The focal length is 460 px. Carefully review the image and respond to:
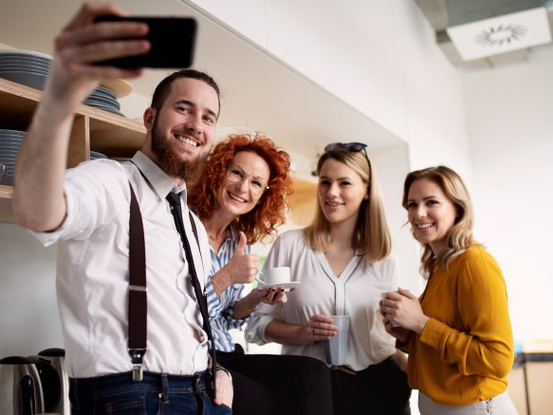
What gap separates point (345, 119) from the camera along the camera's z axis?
9.48 feet

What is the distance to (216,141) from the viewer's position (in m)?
2.24

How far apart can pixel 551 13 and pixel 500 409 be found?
4083mm

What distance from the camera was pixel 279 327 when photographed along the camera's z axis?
1789mm

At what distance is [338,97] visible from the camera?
2524mm

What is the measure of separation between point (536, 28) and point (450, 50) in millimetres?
1232

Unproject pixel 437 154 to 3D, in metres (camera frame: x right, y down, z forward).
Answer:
(1.47, -0.48, 4.17)

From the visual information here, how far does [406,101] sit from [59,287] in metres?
3.21

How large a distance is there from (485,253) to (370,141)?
2.01 m

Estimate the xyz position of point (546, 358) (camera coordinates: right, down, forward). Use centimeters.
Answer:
(184, 103, 313)

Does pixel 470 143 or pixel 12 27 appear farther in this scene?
pixel 470 143

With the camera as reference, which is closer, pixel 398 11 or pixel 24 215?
pixel 24 215

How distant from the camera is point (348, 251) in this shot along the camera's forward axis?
1969mm

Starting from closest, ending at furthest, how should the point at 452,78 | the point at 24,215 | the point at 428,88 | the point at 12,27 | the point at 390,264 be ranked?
1. the point at 24,215
2. the point at 12,27
3. the point at 390,264
4. the point at 428,88
5. the point at 452,78

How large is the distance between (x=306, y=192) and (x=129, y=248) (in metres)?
2.19

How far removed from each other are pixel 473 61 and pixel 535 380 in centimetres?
338

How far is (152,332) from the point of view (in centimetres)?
90

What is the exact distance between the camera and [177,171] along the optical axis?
3.53 feet

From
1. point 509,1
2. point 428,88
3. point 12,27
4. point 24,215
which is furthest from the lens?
point 428,88

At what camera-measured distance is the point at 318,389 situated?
1.42 meters

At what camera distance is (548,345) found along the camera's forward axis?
3243mm

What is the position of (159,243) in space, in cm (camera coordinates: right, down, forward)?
(-25, 8, 97)

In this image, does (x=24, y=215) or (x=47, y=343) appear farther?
(x=47, y=343)
